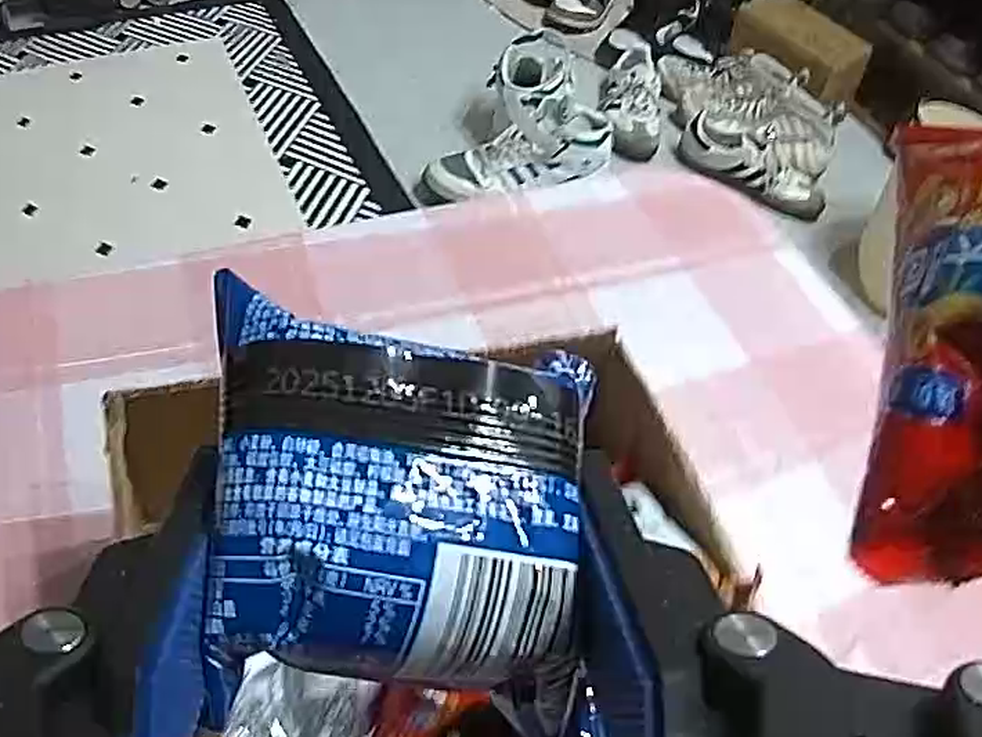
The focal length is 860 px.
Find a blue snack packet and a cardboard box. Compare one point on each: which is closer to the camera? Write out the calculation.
Blue snack packet: at (396, 528), depth ≈ 10.1 cm
Cardboard box: at (787, 29), depth ≈ 185.2 cm
Comparison: 10.1 < 185.2
Closer: blue snack packet
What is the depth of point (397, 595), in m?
0.099
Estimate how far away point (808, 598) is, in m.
0.431
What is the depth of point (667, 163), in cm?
176.0
